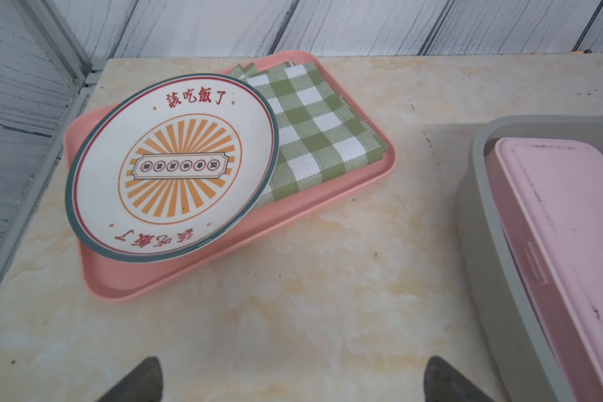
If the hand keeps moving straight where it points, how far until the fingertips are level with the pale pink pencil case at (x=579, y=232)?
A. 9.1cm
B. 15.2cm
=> A. 9.1cm
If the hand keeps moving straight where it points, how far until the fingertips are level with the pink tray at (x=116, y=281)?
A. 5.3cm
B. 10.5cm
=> B. 10.5cm
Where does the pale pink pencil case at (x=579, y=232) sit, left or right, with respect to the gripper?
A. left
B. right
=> B. right
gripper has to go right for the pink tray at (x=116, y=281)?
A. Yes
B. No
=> B. No
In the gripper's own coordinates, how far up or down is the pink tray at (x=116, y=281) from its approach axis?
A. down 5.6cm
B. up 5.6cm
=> A. down 5.6cm
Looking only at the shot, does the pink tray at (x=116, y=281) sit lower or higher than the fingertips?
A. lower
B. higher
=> B. higher
